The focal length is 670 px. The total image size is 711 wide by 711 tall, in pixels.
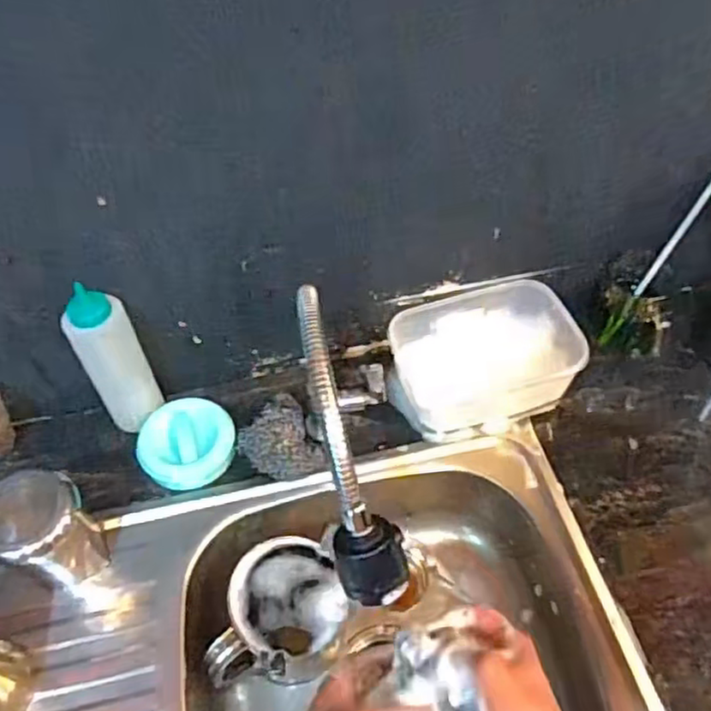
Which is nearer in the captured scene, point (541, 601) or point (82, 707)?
point (82, 707)

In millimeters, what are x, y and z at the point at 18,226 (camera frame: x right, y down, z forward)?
(-304, -116, 602)

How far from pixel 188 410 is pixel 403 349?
252 millimetres

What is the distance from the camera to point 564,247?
2.481 feet

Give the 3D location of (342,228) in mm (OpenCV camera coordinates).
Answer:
(-13, -128, 673)

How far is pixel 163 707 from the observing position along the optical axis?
0.60m

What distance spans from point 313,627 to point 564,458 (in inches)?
12.67

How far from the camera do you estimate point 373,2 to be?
537 mm

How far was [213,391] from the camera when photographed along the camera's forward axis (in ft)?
2.67

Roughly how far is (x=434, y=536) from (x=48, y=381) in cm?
48.1

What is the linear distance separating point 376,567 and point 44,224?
42.1cm

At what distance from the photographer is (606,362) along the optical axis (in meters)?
0.81

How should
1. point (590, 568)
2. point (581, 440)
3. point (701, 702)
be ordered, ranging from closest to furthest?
point (701, 702), point (590, 568), point (581, 440)

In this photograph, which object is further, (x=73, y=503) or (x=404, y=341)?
(x=404, y=341)

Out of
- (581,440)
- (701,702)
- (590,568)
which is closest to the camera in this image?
(701,702)

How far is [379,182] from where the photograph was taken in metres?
0.65

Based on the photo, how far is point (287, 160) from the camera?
1.991ft

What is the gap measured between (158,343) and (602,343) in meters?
0.52

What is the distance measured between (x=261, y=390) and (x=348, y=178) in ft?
1.00

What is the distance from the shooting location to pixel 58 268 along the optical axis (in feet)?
2.06

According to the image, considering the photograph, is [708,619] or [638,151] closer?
[708,619]

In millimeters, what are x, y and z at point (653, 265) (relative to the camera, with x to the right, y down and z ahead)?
(341, -104, 764)

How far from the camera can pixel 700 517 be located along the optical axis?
0.68 m
